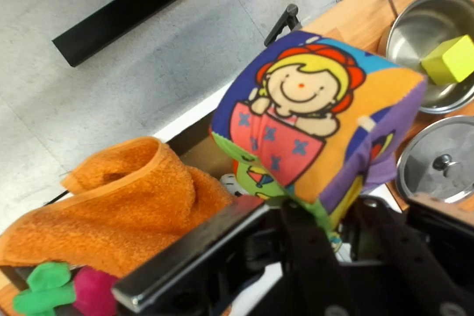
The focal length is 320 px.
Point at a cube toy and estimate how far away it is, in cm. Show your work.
Position in the image: (454, 59)
Edge pixels: (440, 44), (465, 77)
Apparent size = sqrt((465 - 440)^2 + (77 - 44)^2) = 41 px
True size ≈ 3.6 cm
Depth = focal length * true size / apparent size = 320 * 3.6 / 41 = 28.1 cm
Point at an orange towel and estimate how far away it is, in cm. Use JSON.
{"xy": [144, 198], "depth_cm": 29.4}
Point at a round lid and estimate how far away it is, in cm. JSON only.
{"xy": [448, 158], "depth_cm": 29.6}
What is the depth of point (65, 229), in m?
0.272
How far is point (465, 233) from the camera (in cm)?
10.8
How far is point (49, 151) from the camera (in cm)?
109.1
